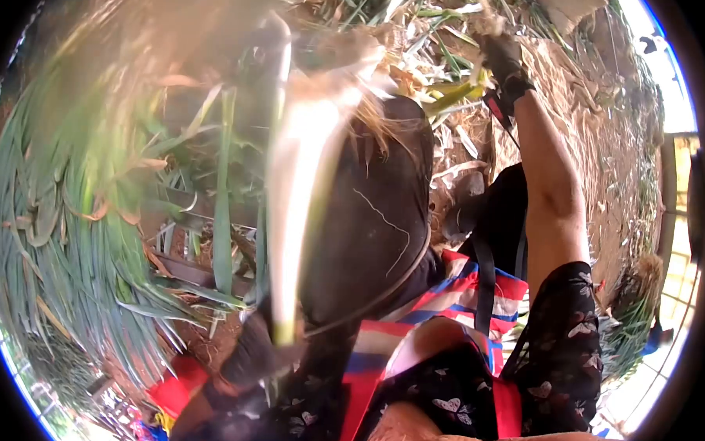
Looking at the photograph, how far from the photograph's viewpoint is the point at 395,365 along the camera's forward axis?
195 mm

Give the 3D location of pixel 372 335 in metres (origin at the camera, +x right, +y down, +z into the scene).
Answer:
(0.025, 0.134, 0.259)

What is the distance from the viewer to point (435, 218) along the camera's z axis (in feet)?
2.534

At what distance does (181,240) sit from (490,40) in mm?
1023

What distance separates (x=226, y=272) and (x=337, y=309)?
0.708 feet

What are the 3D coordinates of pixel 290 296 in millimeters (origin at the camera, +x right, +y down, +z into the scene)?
(-68, 85, 252)

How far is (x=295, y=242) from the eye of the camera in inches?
9.74

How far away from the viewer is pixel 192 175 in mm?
659

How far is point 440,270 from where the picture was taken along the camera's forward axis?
378mm

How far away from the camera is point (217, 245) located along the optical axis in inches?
14.74

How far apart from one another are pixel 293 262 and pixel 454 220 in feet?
2.160

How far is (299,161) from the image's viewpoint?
0.771ft

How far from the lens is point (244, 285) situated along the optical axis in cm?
41.5

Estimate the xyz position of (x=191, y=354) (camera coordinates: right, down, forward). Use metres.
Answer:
(-0.709, 0.616, 0.771)

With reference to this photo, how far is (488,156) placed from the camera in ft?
2.489
